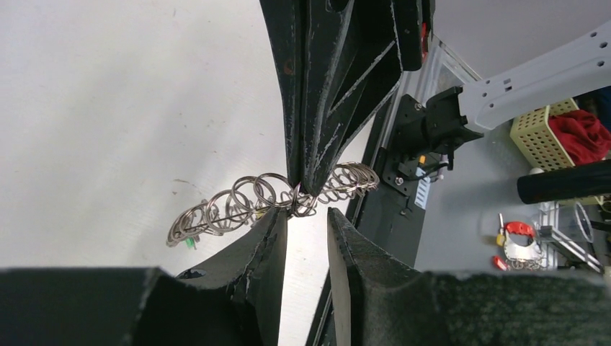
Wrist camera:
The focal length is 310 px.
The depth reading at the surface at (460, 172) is 0.65 m.
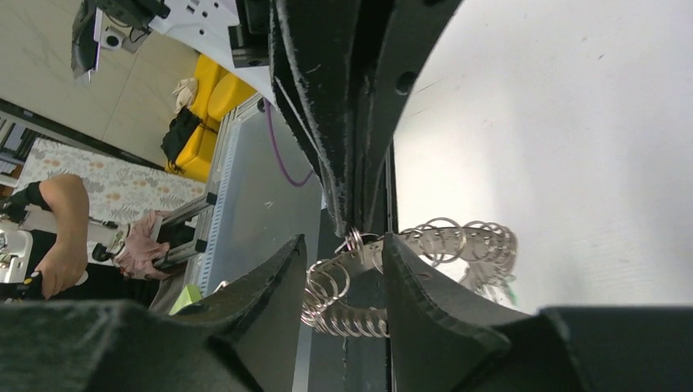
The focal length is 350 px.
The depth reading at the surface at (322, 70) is 0.11 m.
